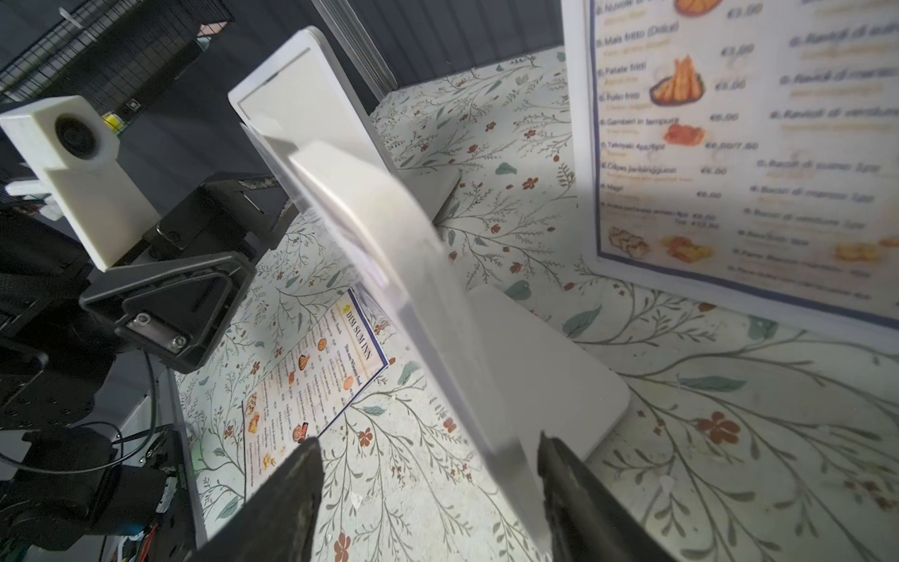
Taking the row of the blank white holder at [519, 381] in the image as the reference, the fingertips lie below it.
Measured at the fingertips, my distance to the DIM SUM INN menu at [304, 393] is 309 millimeters.
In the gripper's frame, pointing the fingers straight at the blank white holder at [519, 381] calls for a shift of 62 millimeters right and 84 millimeters down.
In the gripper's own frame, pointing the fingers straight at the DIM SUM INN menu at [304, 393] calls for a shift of 150 millimeters left and 181 millimeters down.
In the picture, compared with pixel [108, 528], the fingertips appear higher.
